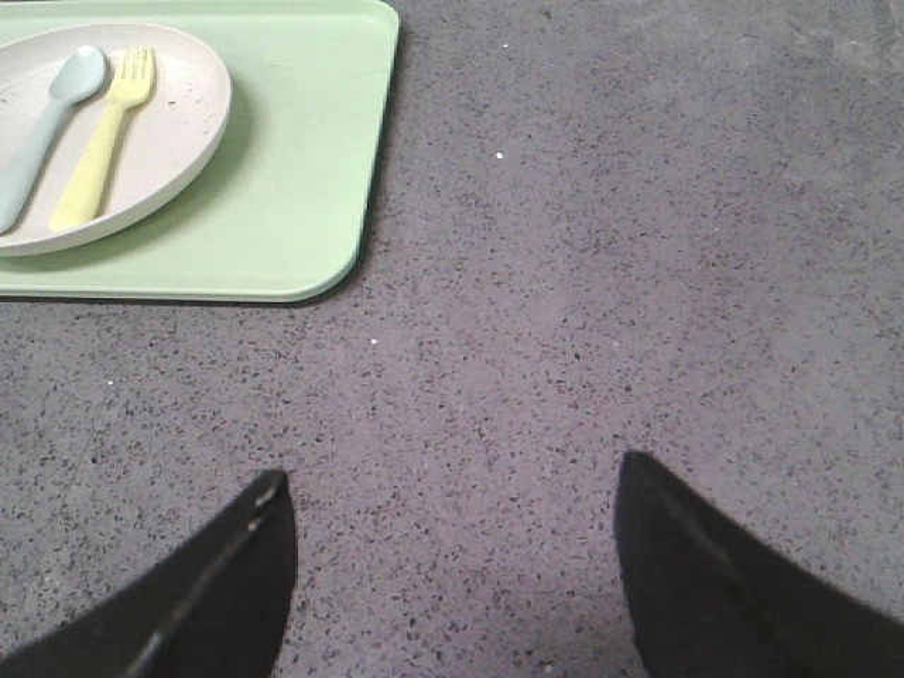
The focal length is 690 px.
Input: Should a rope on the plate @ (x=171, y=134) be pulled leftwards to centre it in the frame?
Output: no
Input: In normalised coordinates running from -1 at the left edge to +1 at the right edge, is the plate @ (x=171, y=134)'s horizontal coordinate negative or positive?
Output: negative
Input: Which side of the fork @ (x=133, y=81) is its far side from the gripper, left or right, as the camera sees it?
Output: left
